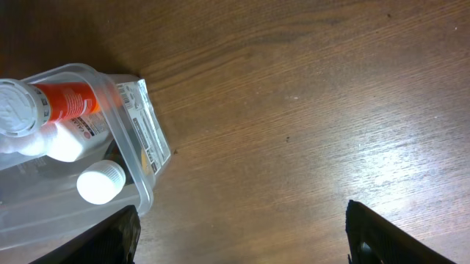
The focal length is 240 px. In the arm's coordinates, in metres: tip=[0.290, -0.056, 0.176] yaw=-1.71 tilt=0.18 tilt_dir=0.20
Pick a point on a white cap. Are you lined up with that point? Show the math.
White cap: at (101, 180)
Spot straight below the gripper: (243, 120)
Offset right in the image ≈ -0.103 m
Offset up in the image ≈ -0.022 m
Image right, in the arm's axes = (cos(yaw), sin(yaw)) = (cos(-1.71), sin(-1.71)) = (-0.139, -0.990)
Image up, in the arm's axes = (-sin(yaw), cos(yaw)) = (0.990, -0.139)
Move = offset right × image right + offset up × image up = -0.103 × (-0.139, -0.990) + (-0.022) × (0.990, -0.139) = (-0.007, 0.105) m
Goal = tip + move = (0.290, -0.056) + (-0.007, 0.105) = (0.283, 0.049) m
Length of the move = √((-0.007)² + 0.105²) = 0.105 m
Lined up (within 0.02 m)? 0.105 ≥ 0.02, so no
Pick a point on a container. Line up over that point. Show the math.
Container: at (46, 212)
Spot straight below the gripper: (243, 120)
Offset right in the image ≈ -0.231 m
Offset up in the image ≈ -0.107 m
Image right, in the arm's axes = (cos(yaw), sin(yaw)) = (cos(-1.71), sin(-1.71)) = (-0.139, -0.990)
Image up, in the arm's axes = (-sin(yaw), cos(yaw)) = (0.990, -0.139)
Move = offset right × image right + offset up × image up = -0.231 × (-0.139, -0.990) + (-0.107) × (0.990, -0.139) = (-0.074, 0.244) m
Goal = tip + move = (0.290, -0.056) + (-0.074, 0.244) = (0.216, 0.188) m
Length of the move = √((-0.074)² + 0.244²) = 0.255 m
Lined up before moving (within 0.02 m)? 0.255 ≥ 0.02, so no
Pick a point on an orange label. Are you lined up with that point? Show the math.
Orange label: at (70, 95)
Spot straight below the gripper: (243, 120)
Offset right in the image ≈ -0.120 m
Offset up in the image ≈ 0.040 m
Image right, in the arm's axes = (cos(yaw), sin(yaw)) = (cos(-1.71), sin(-1.71)) = (-0.139, -0.990)
Image up, in the arm's axes = (-sin(yaw), cos(yaw)) = (0.990, -0.139)
Move = offset right × image right + offset up × image up = -0.120 × (-0.139, -0.990) + 0.040 × (0.990, -0.139) = (0.056, 0.113) m
Goal = tip + move = (0.290, -0.056) + (0.056, 0.113) = (0.346, 0.057) m
Length of the move = √(0.056² + 0.113²) = 0.126 m
Lined up (within 0.02 m)? 0.126 ≥ 0.02, so no
